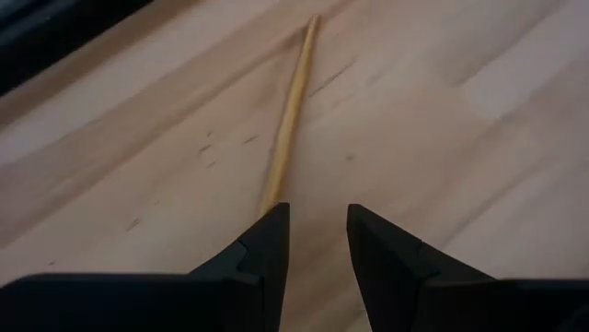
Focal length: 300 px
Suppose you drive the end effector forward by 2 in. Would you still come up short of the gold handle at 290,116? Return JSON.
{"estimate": false}

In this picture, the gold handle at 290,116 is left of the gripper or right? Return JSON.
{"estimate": "left"}

